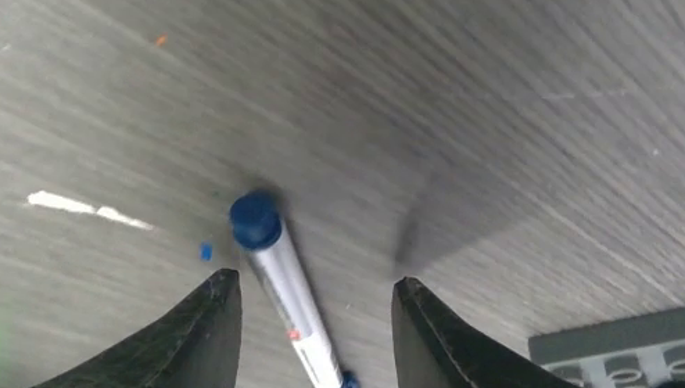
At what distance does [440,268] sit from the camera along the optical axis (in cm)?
15.0

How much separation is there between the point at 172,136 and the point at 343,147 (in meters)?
0.032

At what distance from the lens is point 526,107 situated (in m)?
0.105

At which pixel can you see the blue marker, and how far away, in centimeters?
(294, 312), 15.5 centimeters

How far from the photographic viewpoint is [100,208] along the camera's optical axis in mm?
131

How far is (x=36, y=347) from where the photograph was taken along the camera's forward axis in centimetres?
19.6

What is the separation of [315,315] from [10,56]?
0.319ft

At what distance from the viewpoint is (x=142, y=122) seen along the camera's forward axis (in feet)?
0.356

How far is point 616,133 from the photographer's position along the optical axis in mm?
110

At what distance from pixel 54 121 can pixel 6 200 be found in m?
0.032

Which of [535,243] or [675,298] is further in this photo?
[675,298]

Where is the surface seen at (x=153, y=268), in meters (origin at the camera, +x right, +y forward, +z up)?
(-0.049, 0.152, -0.019)

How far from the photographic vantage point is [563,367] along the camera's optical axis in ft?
0.587

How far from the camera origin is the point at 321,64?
9.8 cm

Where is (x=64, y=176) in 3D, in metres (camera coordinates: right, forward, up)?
(-0.057, 0.121, 0.004)

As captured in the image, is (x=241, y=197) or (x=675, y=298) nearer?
(x=241, y=197)

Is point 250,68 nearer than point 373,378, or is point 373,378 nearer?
point 250,68

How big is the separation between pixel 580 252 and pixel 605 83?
0.183ft
